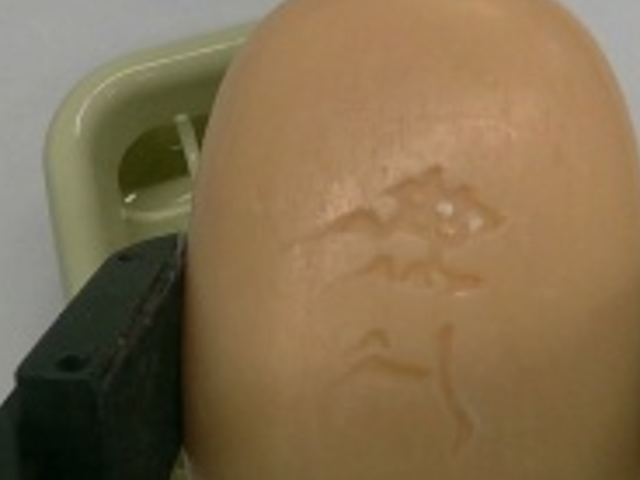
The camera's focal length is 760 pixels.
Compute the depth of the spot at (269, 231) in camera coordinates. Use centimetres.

About 7.8 centimetres.

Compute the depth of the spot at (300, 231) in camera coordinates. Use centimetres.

About 7.8 centimetres.

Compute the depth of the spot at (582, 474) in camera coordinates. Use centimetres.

About 7.7 centimetres.

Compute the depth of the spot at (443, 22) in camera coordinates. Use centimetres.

About 8.3 centimetres.

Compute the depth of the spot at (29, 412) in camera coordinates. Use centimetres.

About 6.7 centimetres.

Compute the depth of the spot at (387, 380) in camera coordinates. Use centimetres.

About 7.5 centimetres.

